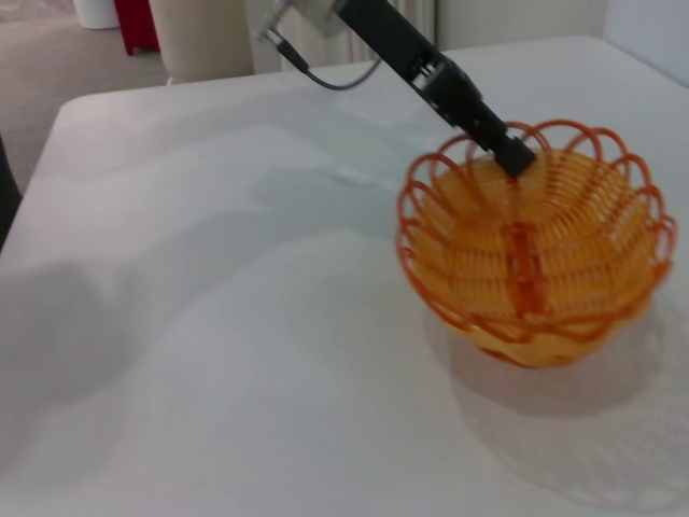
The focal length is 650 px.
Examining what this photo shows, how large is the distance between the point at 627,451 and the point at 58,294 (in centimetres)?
33.1

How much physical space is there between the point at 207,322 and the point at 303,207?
0.439 ft

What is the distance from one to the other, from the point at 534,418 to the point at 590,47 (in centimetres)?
54.8

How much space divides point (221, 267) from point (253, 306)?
0.159 ft

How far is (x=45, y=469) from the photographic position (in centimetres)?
30.0

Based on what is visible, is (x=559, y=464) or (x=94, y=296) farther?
(x=94, y=296)

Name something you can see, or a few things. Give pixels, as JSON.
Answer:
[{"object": "basket", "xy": [528, 253]}]

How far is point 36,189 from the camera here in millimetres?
526

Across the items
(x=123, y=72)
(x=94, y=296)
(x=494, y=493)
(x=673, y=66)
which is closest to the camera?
(x=494, y=493)

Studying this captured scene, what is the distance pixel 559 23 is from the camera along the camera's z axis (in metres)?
0.882

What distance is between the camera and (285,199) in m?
0.488

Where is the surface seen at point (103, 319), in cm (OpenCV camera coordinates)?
(-14.6, 3.5, 38.6)

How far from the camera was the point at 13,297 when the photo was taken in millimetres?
408

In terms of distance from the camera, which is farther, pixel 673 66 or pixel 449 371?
pixel 673 66

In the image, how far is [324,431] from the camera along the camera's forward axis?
307mm

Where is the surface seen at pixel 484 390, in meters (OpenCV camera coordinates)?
(0.066, 0.064, 0.322)

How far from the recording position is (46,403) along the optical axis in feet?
1.094

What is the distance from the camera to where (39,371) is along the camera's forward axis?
35.3 cm
